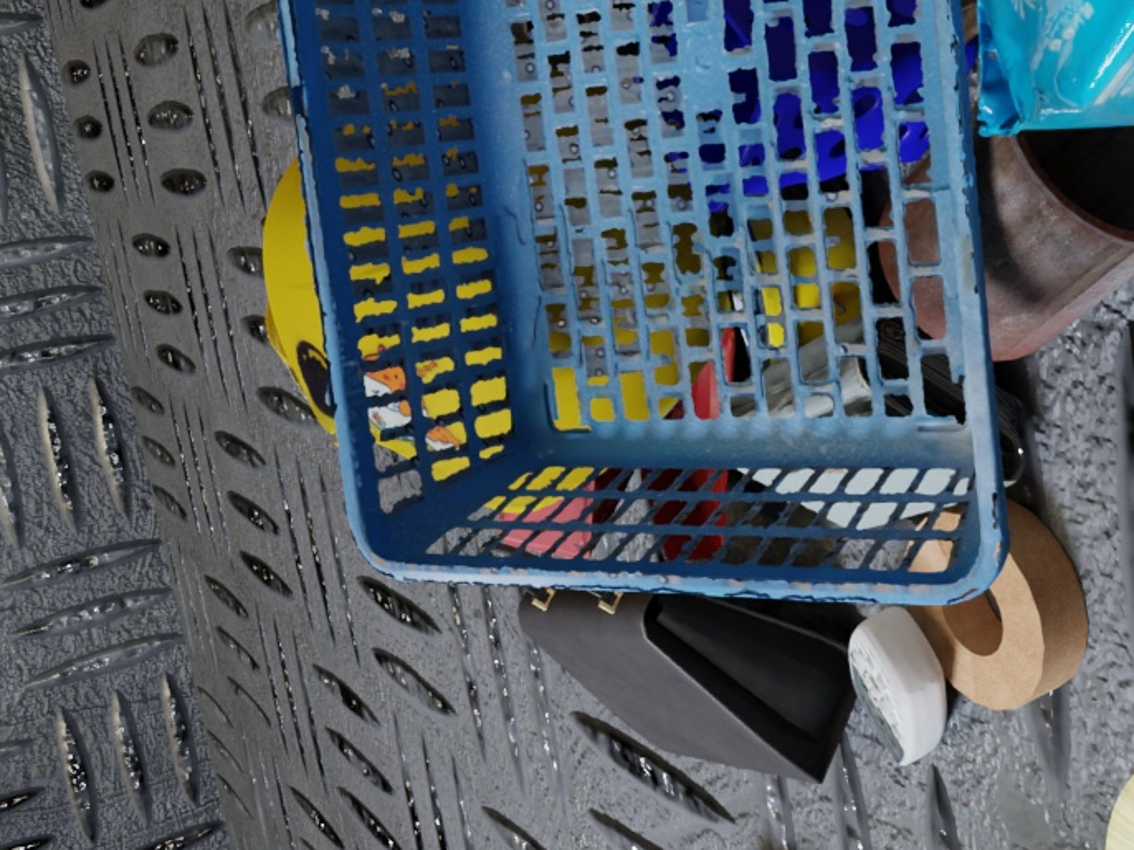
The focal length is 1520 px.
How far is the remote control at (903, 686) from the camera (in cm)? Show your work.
Edges: (860, 621), (937, 745)
Real size across the view ≈ 7.2 cm
Size in the image = √((937 - 860)² + (745 - 621)²) = 146 px
Depth = focal length × real size / size in the image = 1520 × 7.2 / 146 = 75.0 cm
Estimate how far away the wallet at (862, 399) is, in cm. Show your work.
Edges: (749, 475), (1023, 447)
Real size across the view ≈ 12.6 cm
Size in the image = √((1023 - 749)² + (475 - 447)²) = 275 px
Depth = focal length × real size / size in the image = 1520 × 12.6 / 275 = 69.6 cm
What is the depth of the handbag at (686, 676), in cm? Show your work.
Edges: (522, 628), (855, 700)
Real size across the view ≈ 18.9 cm
Size in the image = √((855 - 522)² + (700 - 628)²) = 341 px
Depth = focal length × real size / size in the image = 1520 × 18.9 / 341 = 84.2 cm
